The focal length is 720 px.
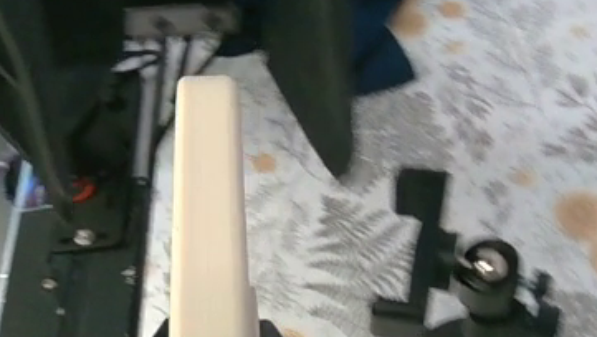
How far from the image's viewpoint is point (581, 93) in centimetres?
59.7

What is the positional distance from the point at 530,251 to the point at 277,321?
189 mm

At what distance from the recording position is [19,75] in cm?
20.1

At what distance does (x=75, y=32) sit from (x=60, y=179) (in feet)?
0.24

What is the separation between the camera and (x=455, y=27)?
664mm

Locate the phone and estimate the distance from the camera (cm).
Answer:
[212, 225], 11.3 cm

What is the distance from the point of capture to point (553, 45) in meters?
0.63

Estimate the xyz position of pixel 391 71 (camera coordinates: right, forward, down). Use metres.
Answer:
(0.077, 0.640, -0.081)

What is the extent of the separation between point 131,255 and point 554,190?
0.34 metres

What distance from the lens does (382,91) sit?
0.64 m

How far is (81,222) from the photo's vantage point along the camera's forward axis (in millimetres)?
610

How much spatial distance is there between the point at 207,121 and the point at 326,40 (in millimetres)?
111

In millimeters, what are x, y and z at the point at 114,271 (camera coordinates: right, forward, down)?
(-154, 582, 86)

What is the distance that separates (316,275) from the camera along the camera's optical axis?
0.55 metres

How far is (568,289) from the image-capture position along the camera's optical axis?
50.6 cm

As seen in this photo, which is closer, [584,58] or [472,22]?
[584,58]

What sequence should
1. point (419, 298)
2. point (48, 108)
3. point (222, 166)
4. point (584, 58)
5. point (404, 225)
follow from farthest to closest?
point (584, 58) > point (404, 225) > point (419, 298) > point (48, 108) > point (222, 166)

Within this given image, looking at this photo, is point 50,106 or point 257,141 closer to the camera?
point 50,106
